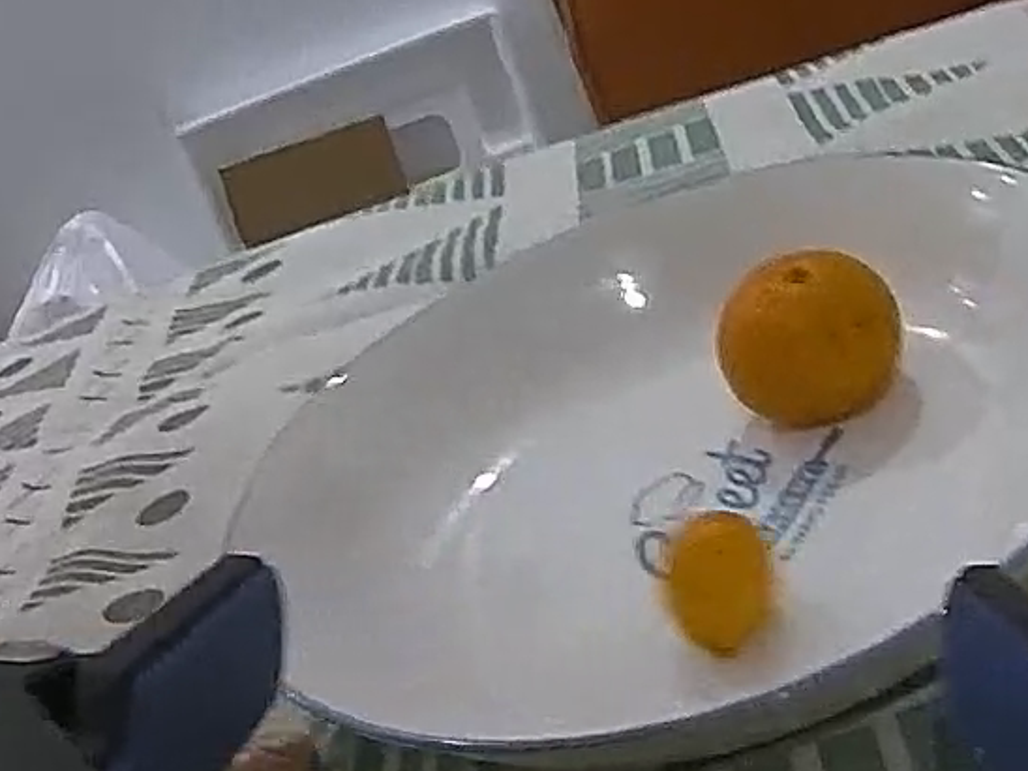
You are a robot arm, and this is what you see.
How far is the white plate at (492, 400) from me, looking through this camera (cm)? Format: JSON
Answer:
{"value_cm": 36.3}
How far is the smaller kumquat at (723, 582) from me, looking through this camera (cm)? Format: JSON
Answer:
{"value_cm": 25.8}
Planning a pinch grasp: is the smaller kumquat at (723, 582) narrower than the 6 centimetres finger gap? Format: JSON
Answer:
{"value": true}
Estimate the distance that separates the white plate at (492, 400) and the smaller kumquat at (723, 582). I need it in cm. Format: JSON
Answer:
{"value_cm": 12.0}
